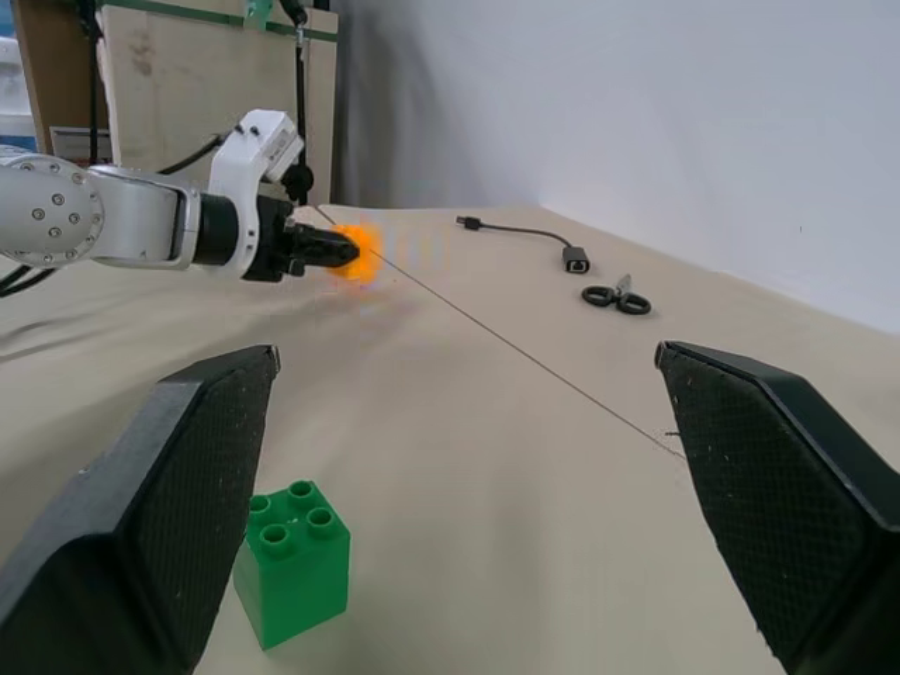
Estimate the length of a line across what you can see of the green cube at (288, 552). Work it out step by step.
Actual span: about 5.1 cm
Edges: (263, 494), (319, 623)
Span in pixels = sqrt((319 - 263)^2 + (623 - 494)^2) = 141 px
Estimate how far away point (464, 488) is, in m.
0.270
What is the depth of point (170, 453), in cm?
6.4
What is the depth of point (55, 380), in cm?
30.9
